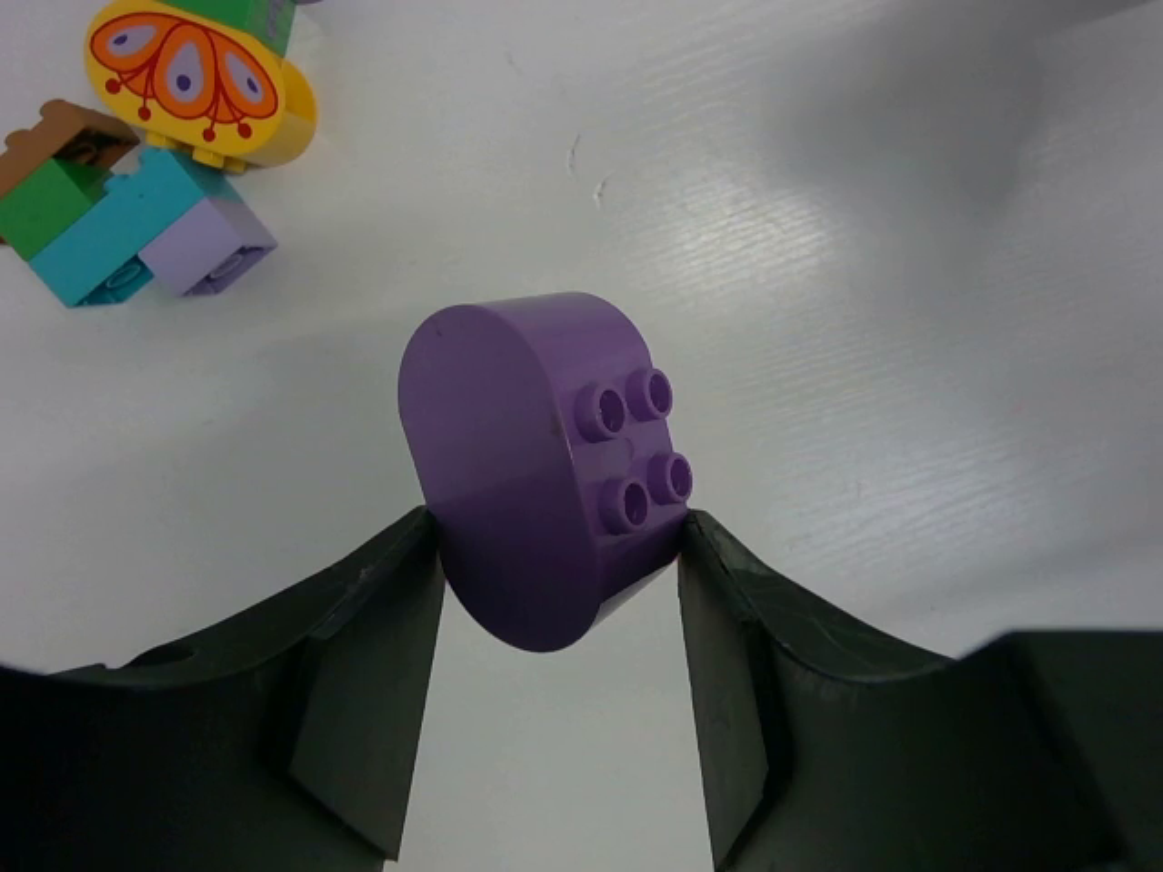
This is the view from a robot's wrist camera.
With the gripper fingers opening to 1 in, is the rounded purple brick near (x=535, y=400) too wide to fit between them? (Y/N) -> Y
Keeping the rounded purple brick near (x=535, y=400) where it is, which way must the teal lego near (x=91, y=264) be moved to reach it, right or left? -> Right
What is the camera-frame offset (left/right, up/down, forward/back) of the lilac brick near (x=220, y=237) relative to the rounded purple brick near (x=535, y=400)? -> 4.5 in left; 2.5 in up; 4.8 in forward
which direction in depth does the green brick near (x=46, y=204) travel to get to the rounded purple brick near (x=535, y=400): farther from the camera or closer to it? -> Closer
With respect to the camera, is the teal lego near (x=91, y=264) moved farther or closer when it's brought to the rounded purple brick near (x=535, y=400)? -> Closer
